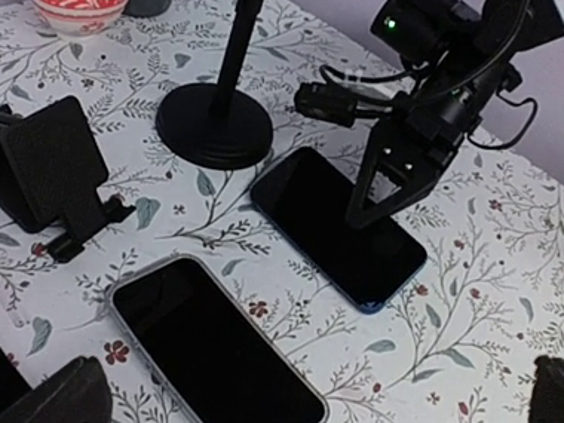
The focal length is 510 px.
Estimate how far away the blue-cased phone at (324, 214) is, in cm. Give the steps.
Actual size: about 15.1 cm
Edge pixels: (274, 166), (399, 287)
Apparent size = sqrt((399 - 274)^2 + (287 - 166)^2) = 174 px
Distance from the camera = focal length * actual size / apparent size = 510 * 15.1 / 174 = 44.3 cm
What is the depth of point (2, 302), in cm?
26.9
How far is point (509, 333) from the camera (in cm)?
39.4
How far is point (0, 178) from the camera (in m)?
0.331
